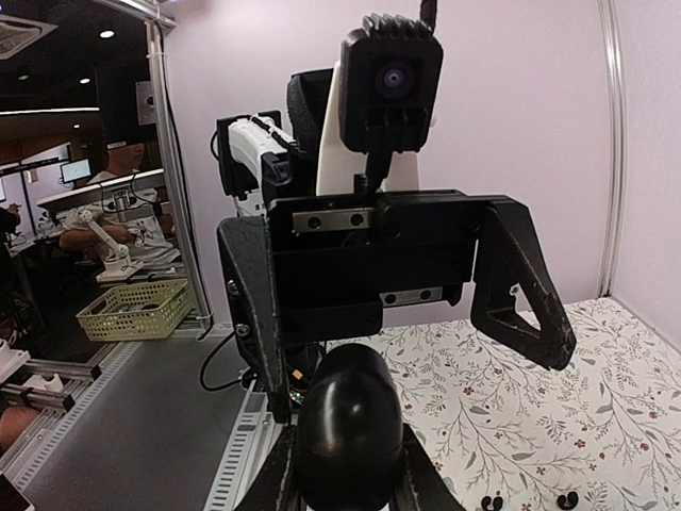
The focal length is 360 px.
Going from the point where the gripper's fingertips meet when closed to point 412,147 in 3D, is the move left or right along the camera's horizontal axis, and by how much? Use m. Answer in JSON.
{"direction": "right", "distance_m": 0.027}

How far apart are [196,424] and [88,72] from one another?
463.6 centimetres

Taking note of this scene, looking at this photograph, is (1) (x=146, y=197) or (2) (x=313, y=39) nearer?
(2) (x=313, y=39)

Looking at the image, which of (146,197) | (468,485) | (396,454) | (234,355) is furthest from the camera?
(146,197)

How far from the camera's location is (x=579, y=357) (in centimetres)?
55.7

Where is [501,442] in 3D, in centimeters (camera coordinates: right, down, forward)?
(22.4, 26.4, 42.7)

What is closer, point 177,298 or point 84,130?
point 177,298

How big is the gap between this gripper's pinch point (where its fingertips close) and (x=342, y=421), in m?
0.033

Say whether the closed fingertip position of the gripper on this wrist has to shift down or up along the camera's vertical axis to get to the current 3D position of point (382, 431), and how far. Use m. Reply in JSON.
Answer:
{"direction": "up", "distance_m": 0.017}

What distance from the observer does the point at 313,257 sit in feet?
0.546

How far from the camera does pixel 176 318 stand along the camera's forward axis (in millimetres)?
852

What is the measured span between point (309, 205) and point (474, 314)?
0.098 m

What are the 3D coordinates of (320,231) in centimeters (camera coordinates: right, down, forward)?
(-1.0, -1.0, 16.7)

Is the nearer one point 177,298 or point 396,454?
point 396,454

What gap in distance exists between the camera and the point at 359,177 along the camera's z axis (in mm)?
170

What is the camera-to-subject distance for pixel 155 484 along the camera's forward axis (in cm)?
39.8

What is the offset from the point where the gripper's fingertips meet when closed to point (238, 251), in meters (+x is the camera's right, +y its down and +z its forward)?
(-0.038, -0.053, 0.033)

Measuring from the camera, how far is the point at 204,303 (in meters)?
0.825

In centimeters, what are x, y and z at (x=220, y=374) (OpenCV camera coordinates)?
(-23.6, 23.6, 65.8)

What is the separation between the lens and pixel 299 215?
161 mm

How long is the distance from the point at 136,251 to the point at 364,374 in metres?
1.499

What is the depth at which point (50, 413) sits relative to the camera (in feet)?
1.716

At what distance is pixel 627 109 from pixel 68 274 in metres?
4.545

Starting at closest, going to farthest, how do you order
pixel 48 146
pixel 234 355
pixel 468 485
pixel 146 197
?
pixel 468 485 → pixel 234 355 → pixel 146 197 → pixel 48 146

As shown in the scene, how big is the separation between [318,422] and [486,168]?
29.52 inches

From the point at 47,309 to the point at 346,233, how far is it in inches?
163.28

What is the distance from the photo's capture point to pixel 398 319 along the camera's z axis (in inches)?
31.89
